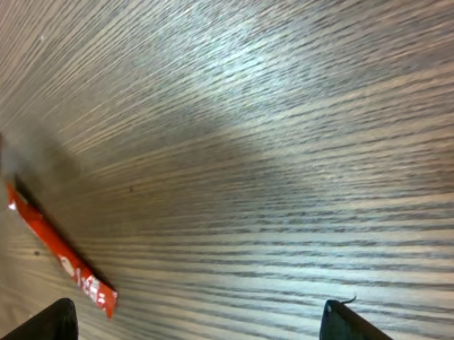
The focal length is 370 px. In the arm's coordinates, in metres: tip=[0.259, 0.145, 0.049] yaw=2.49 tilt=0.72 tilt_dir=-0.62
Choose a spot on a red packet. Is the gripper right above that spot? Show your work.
Red packet: pixel (95, 288)
Where the gripper would land: (308, 222)
Gap right in the picture ≈ -0.159 m
Gap up in the picture ≈ -0.125 m
Picture right, in the arm's axes = (cos(yaw), sin(yaw)) = (cos(2.49), sin(2.49)) = (-0.795, 0.606)
Picture up, in the arm's axes = (-sin(yaw), cos(yaw)) = (-0.606, -0.795)
Move = gap right × picture right + gap up × picture up = -0.159 × (-0.795, 0.606) + (-0.125) × (-0.606, -0.795) = (0.202, 0.003) m
Target = tip + move = (0.259, 0.145) + (0.202, 0.003) = (0.461, 0.148) m
Distance to move = √(0.202² + 0.003²) = 0.202 m
Lined up (within 0.02 m)? 0.202 ≥ 0.02, so no
